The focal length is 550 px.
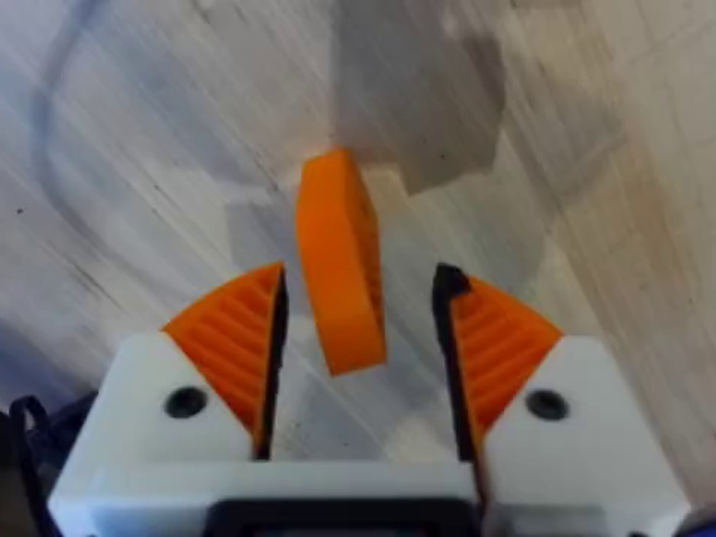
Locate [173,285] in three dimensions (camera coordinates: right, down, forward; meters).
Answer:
(-0.089, 0.008, 0.264)

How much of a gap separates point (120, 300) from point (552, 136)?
214 millimetres

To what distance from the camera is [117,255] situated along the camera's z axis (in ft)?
0.833

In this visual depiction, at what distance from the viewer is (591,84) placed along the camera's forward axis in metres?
0.211

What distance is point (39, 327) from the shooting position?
0.279 meters

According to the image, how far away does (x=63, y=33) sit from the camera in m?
0.198

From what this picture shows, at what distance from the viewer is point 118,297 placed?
268 mm

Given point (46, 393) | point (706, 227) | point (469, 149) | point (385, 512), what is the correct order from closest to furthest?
point (385, 512), point (469, 149), point (706, 227), point (46, 393)

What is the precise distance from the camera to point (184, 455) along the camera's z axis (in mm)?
128

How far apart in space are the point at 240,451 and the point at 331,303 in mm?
71

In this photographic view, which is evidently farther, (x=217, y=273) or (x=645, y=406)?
(x=645, y=406)

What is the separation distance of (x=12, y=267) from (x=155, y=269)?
0.067 metres

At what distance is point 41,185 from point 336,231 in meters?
0.134

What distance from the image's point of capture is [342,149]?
0.221 m

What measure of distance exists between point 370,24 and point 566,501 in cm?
16.5

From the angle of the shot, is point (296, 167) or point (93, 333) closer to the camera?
point (296, 167)

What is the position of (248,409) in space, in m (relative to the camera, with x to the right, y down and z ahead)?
(-0.030, 0.039, 0.150)

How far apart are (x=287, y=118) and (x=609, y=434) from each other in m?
0.159

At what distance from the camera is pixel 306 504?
10.9 cm

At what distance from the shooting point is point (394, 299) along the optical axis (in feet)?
0.886

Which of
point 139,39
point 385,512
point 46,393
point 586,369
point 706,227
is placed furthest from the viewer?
point 46,393

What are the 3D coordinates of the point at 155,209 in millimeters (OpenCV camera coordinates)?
(-89, -26, 240)
